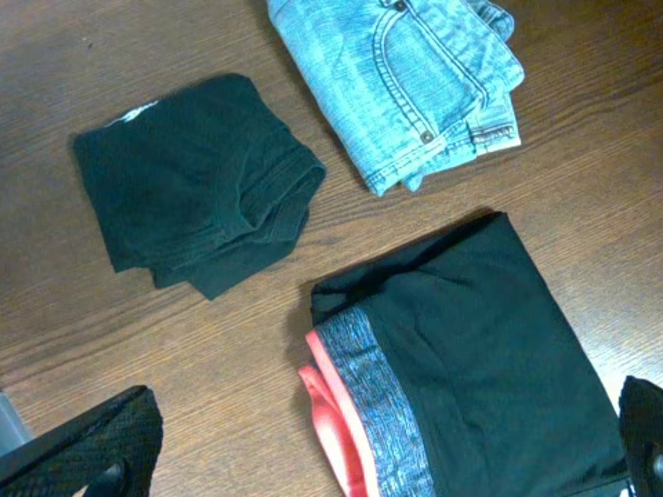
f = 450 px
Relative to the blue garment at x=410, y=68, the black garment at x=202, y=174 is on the left in the image.
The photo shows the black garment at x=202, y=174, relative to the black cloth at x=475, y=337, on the left.
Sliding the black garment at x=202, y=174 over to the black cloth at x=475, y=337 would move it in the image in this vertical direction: down.
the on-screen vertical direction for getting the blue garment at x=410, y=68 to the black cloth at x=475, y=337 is down
